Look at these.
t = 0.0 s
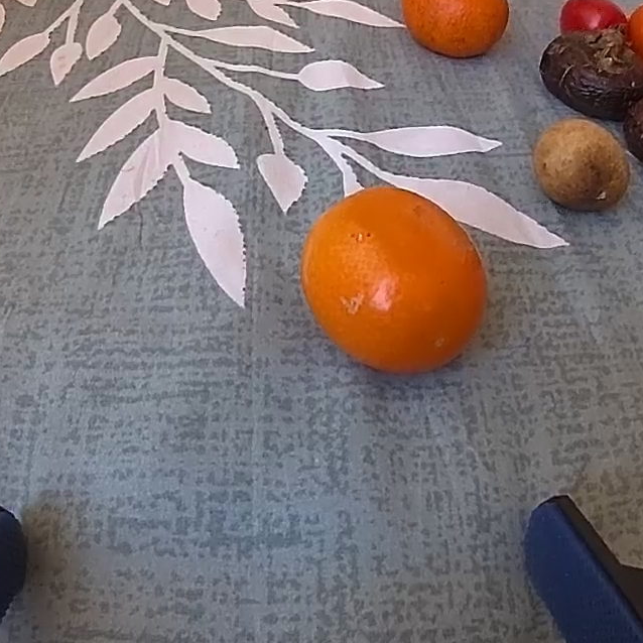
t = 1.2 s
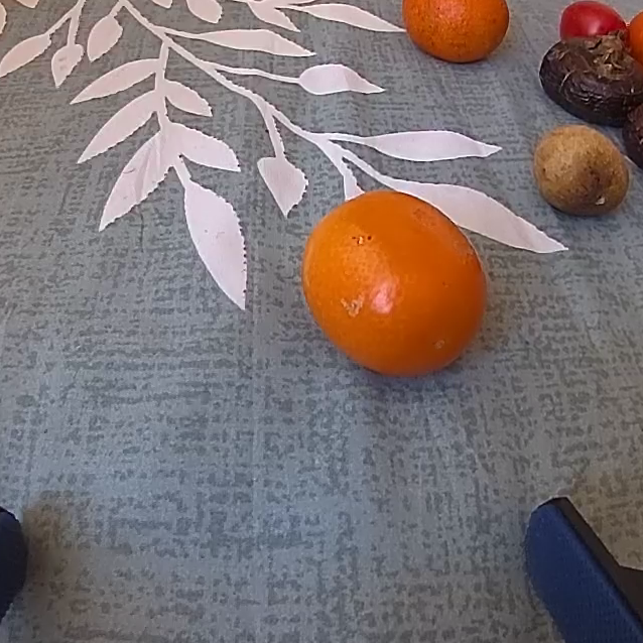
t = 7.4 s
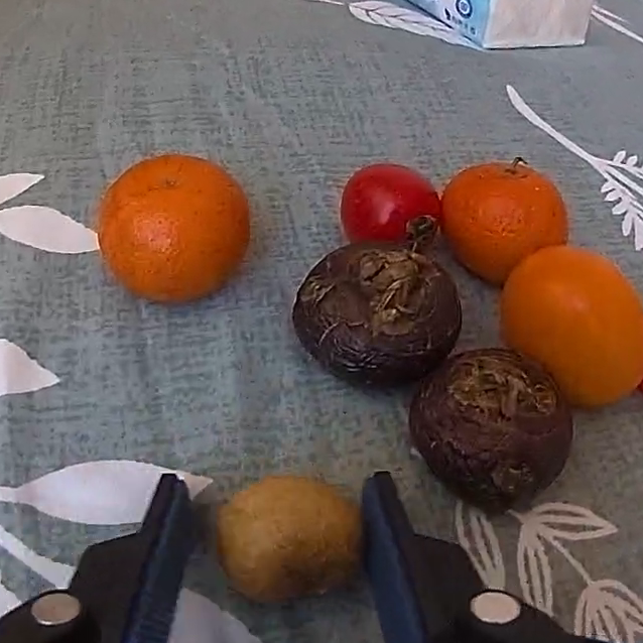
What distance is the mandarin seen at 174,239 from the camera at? The z-distance from the camera to the mandarin seen at 174,239 is 144 mm.
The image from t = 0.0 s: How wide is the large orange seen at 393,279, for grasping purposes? The true width of the large orange seen at 393,279 is 39 mm.
